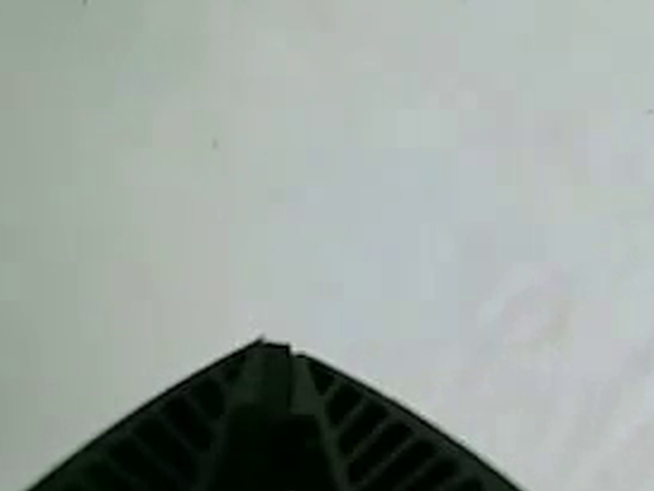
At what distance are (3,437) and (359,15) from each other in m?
0.12

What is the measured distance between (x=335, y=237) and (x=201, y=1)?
5.8 cm

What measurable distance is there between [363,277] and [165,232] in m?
0.04

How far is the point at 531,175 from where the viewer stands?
0.22 metres

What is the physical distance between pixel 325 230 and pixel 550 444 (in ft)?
0.21

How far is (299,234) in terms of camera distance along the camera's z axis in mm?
227

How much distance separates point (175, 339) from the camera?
22.9 centimetres

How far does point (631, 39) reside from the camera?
0.727ft

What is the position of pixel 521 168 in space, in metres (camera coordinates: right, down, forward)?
(0.040, -0.016, 0.223)

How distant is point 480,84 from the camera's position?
0.22m

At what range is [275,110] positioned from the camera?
0.23 m

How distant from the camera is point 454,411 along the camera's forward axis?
8.81 inches

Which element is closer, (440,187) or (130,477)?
(130,477)

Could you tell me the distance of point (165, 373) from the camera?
22.9 cm

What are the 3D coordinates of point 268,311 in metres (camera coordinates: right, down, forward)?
(-0.012, 0.014, 0.227)

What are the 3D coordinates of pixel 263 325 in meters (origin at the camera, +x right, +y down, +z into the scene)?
(-0.013, 0.017, 0.227)

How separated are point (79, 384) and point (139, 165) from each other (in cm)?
4.8

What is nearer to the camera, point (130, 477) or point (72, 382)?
point (130, 477)

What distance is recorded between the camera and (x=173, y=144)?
229mm

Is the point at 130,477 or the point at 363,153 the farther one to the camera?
the point at 363,153

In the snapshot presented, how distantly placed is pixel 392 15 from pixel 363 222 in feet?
0.14
